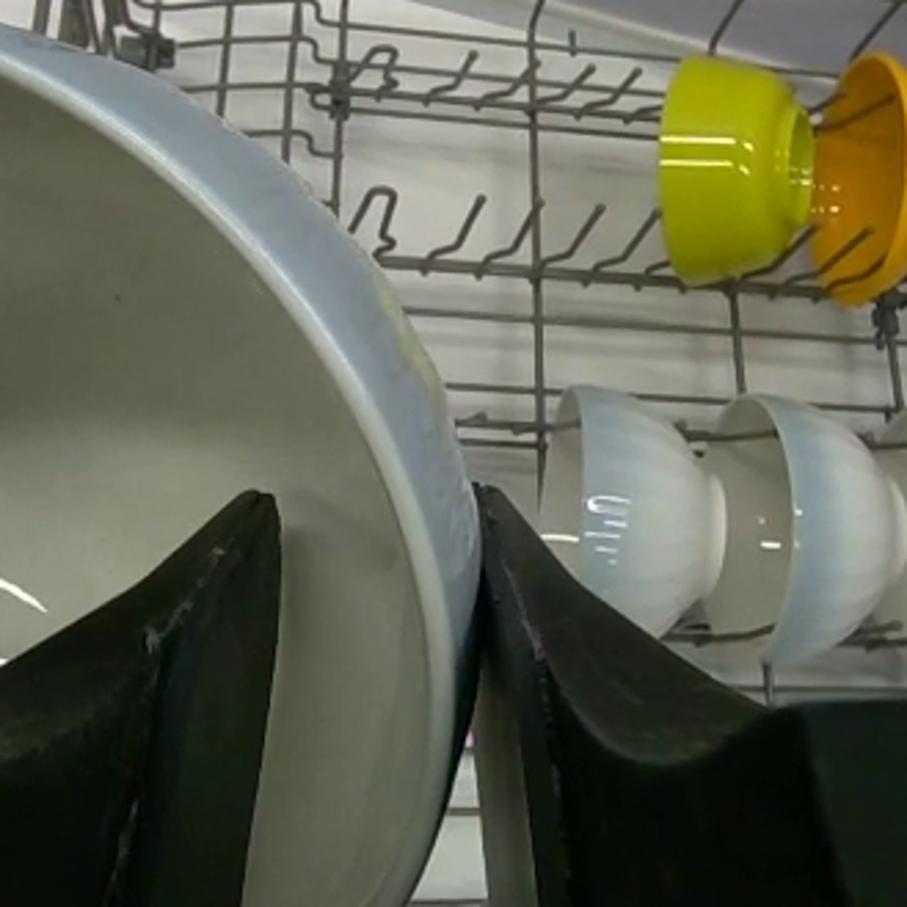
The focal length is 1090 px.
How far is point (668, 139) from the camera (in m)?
0.491
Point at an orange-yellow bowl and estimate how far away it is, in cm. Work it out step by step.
Location: (894, 169)
Endpoints: (894, 59), (894, 285)
Apparent span = 285 - 59 = 226 px
Physical span ≈ 10.5 cm
Depth = focal length * physical span / apparent span = 1090 * 10.5 / 226 = 50.6 cm
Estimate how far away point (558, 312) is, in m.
0.578
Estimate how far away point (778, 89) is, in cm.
50.1
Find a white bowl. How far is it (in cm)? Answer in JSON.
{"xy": [632, 505], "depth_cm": 41.6}
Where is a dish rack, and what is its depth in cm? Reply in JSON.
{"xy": [282, 23], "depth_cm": 61.7}
